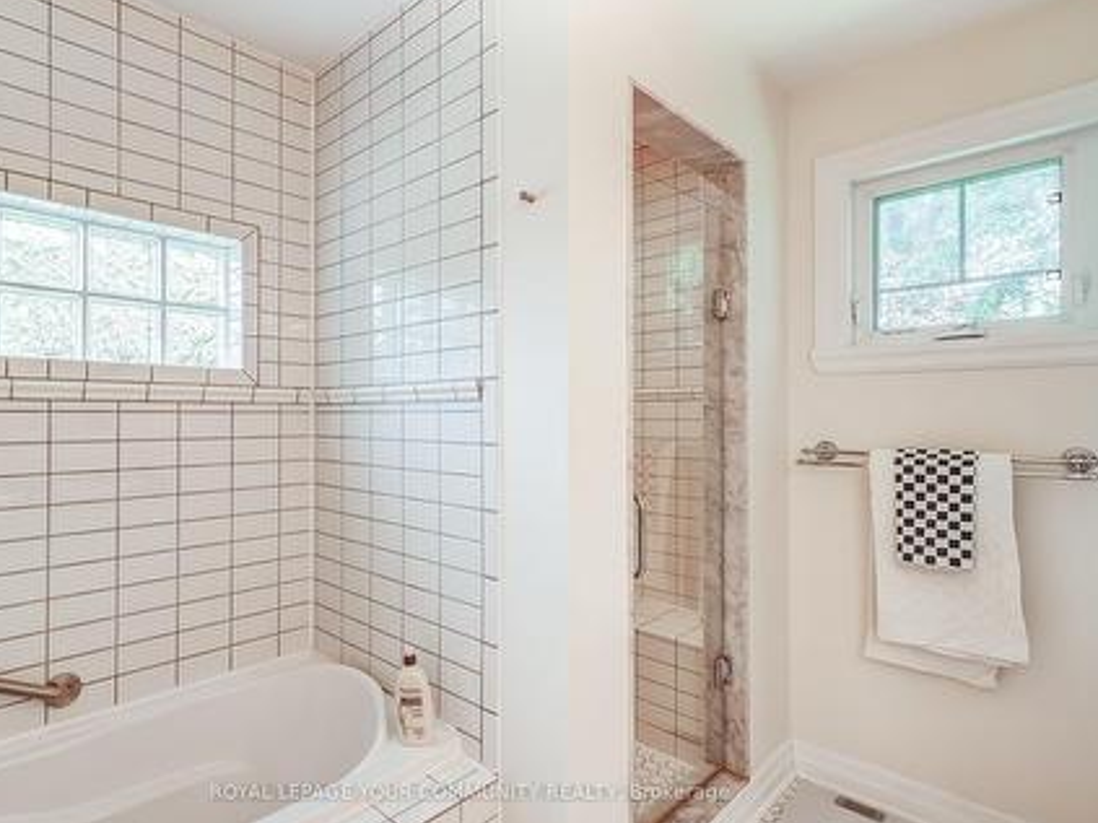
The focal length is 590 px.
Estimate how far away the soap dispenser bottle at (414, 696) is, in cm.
145.5
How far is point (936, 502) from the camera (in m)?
1.69
